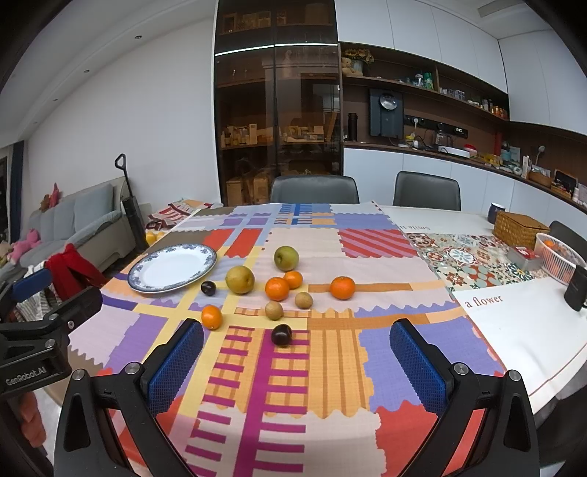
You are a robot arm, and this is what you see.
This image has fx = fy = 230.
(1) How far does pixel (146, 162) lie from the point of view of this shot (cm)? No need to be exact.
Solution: 166 cm.
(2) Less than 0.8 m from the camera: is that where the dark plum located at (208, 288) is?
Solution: Yep.
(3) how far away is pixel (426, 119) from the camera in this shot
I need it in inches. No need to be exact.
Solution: 55 in.
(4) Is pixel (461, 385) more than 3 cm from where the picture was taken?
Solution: Yep.
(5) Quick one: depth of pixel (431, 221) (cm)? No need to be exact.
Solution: 71 cm.
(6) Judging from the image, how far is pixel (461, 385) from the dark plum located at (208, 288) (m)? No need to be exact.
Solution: 0.38 m.
